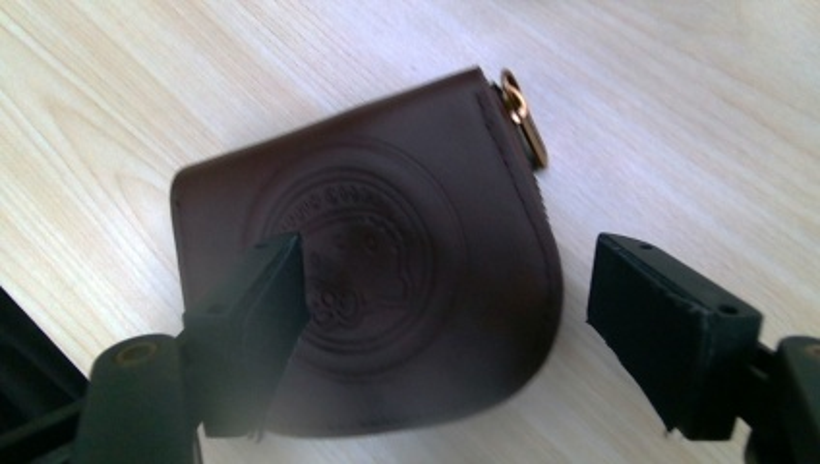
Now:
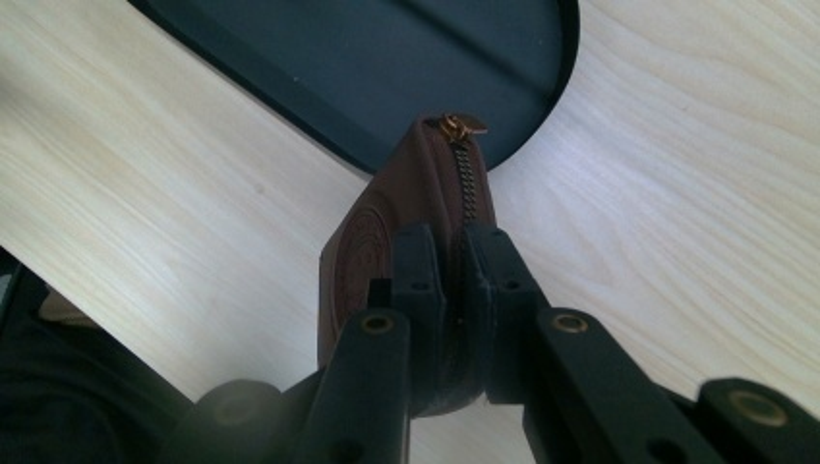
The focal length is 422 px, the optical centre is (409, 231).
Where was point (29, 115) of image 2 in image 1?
out of view
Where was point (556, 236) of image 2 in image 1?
[800, 42]
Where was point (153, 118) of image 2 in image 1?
out of view
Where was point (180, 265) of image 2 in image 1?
[70, 114]
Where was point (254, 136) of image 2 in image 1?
out of view
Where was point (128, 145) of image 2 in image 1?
out of view
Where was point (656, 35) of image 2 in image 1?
out of view
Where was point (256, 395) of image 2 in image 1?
on the gripper
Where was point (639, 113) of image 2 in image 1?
out of view
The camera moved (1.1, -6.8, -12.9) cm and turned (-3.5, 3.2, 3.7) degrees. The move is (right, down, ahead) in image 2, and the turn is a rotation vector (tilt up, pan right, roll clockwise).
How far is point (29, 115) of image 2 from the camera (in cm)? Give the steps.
In image 1: out of view, so can't triangulate
Depth by eye ≈ 27.9 cm
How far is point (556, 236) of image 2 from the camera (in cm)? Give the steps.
In image 1: (800, 42)
Lens distortion: small
Without the rotation = (800, 42) rotated by (3.5, -3.2, -3.7) degrees = (756, -4)
Shift in y = -4 - 236 = -240 px
Pixels from centre = -4 - 231 = -235 px
Depth = (focal length · move down - pixels from centre · move ahead) / shift = (422 · (-6.8) - (-235) · (-12.9)) / (-240) = (-2869.6 - 3031.5) / (-240) = -5901.1 / (-240) = 24.6 cm
